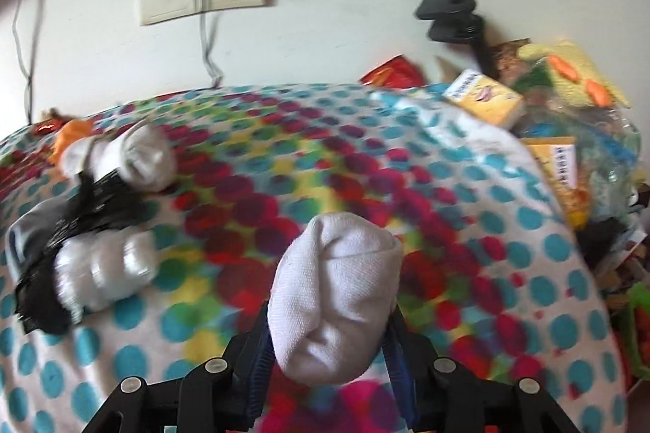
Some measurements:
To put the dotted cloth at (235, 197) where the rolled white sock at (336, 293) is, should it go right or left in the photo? right
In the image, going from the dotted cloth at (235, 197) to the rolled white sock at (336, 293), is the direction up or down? down
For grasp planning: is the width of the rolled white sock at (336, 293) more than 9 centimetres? no
